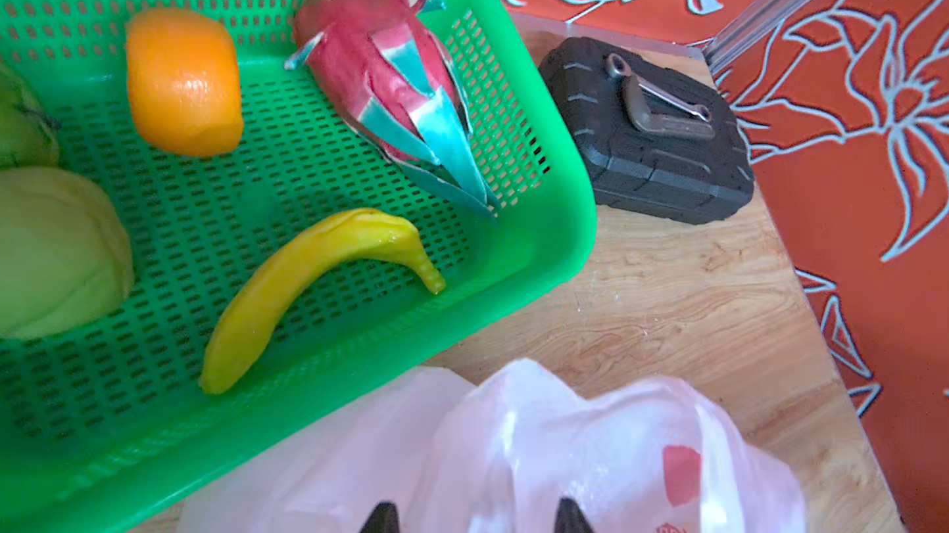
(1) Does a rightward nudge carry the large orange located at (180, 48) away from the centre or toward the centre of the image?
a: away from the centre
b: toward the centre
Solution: b
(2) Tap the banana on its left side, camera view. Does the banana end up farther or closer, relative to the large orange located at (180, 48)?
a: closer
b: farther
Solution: b
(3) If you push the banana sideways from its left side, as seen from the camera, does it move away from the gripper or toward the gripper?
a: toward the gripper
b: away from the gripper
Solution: a
